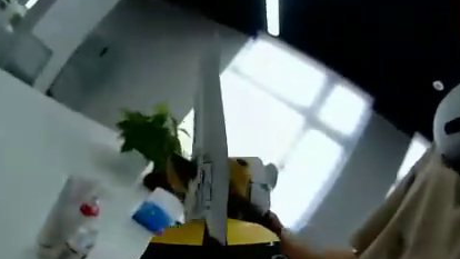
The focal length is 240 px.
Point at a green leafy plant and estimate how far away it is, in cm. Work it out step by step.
Pixel: (150, 135)
Edge pixels: (148, 115), (158, 172)
Size in pixels = √((158 − 148)² + (172 − 115)²) = 58 px
Actual size ≈ 28.1 cm
Depth = focal length × actual size / size in pixels = 240 × 28.1 / 58 = 116.3 cm
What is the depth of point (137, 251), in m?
0.534
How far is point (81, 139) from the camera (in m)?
0.987
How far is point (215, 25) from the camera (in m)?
2.925
